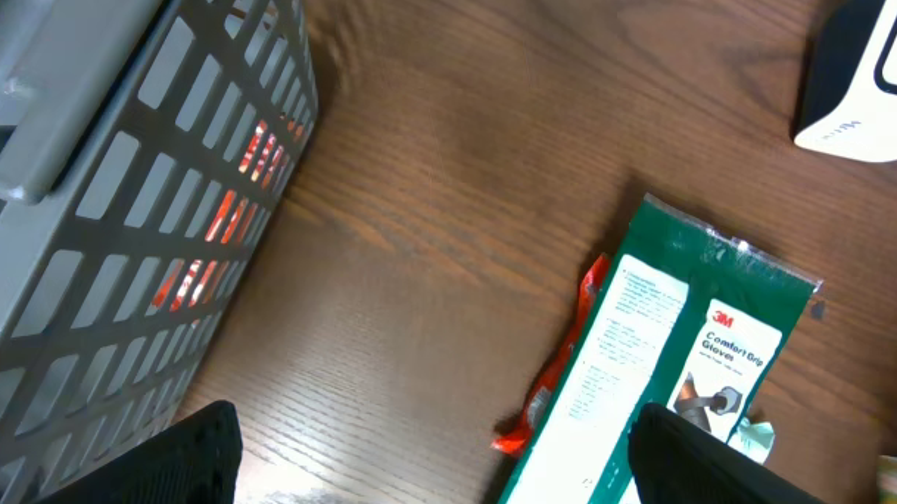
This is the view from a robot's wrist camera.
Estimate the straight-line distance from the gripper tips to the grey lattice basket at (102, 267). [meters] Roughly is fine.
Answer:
Looks like 0.13 meters.
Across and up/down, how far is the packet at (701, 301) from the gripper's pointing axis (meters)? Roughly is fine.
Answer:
It's 0.19 meters right and 0.10 meters down.
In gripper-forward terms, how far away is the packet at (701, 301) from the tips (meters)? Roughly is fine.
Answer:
About 0.21 meters, forward only.
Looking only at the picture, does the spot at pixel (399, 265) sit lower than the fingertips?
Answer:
No.
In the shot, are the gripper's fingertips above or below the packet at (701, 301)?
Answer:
In the shot, the gripper's fingertips are below the packet at (701, 301).
